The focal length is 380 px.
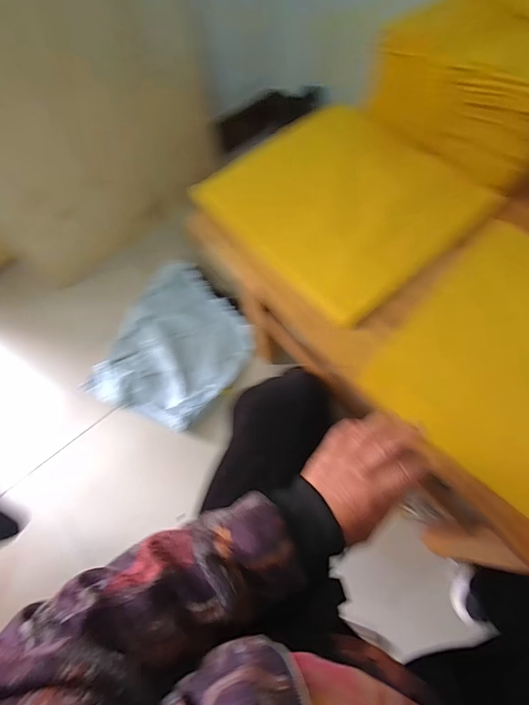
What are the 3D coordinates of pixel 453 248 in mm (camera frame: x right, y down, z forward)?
(252, -138, 500)

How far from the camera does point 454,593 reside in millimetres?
709

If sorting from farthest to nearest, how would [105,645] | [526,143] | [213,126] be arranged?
[213,126]
[526,143]
[105,645]

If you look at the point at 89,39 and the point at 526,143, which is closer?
the point at 526,143

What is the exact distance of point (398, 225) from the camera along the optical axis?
1.708 ft

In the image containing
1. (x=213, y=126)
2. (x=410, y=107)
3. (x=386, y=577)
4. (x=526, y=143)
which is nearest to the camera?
(x=526, y=143)

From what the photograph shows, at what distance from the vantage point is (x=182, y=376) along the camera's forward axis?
945mm

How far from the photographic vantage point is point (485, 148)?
0.488 m

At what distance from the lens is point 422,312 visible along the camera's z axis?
0.471 meters

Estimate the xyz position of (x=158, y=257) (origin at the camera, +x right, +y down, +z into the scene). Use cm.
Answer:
(-30.8, -27.7, 112.0)

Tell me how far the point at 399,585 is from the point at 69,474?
30.21 inches

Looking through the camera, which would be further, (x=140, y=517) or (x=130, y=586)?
(x=140, y=517)

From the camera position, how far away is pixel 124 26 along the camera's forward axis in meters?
0.850

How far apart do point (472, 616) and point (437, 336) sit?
55.9 cm

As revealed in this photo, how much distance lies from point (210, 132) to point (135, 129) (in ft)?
0.628

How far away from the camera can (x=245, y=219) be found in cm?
53.0

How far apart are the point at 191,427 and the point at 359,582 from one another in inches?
20.49

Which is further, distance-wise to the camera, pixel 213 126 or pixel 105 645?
pixel 213 126

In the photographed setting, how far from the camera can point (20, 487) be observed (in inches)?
32.02

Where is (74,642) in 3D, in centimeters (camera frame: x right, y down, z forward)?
(-10.9, 16.7, 22.0)

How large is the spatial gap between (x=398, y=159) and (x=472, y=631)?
824 millimetres

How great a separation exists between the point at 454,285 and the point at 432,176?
0.590ft

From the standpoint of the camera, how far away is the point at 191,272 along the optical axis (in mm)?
1025
